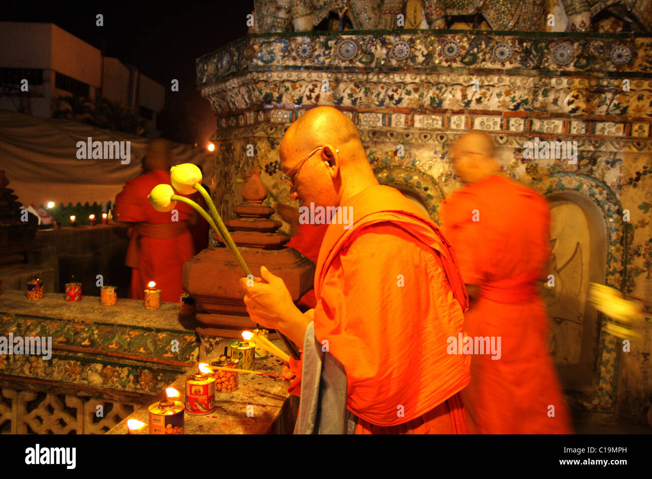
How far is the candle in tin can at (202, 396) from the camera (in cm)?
160.3
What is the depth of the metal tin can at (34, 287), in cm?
290.4
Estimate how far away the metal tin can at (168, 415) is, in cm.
139.1
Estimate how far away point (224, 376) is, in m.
1.784
